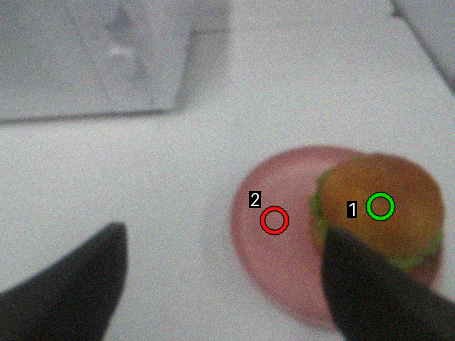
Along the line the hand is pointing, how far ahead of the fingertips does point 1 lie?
The gripper's remaining advance to be level with point 1 is 0.147 m.
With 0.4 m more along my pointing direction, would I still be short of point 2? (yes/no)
No
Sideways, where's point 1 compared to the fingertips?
The sideways correction needed to align the end effector with point 1 is 0.124 m right.
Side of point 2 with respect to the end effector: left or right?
From the hand's current position, point 2 is to the right.
